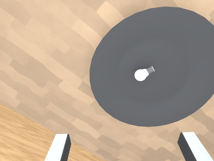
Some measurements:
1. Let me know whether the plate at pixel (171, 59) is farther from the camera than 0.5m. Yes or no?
No
